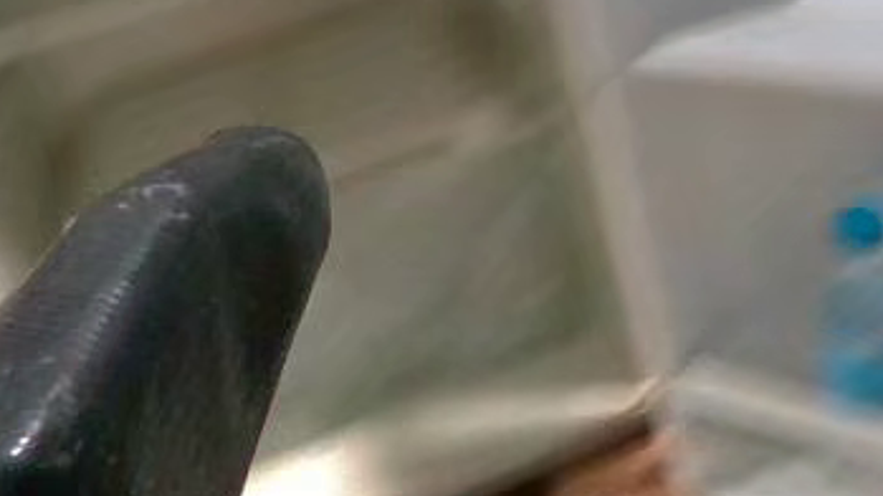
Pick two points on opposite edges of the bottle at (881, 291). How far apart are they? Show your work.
Real size: about 11.9 cm
Opposite edges: (881, 196), (881, 411)
Size in the image = 411 - 196 = 215 px
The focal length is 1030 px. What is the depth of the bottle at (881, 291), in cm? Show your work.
Depth = focal length * real size / size in the image = 1030 * 11.9 / 215 = 57.0 cm
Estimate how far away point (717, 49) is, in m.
0.488
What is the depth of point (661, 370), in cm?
61.5
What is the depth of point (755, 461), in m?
0.622
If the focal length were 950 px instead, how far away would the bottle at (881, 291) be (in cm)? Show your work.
Depth = focal length * real size / size in the image = 950 * 11.9 / 215 = 52.6 cm
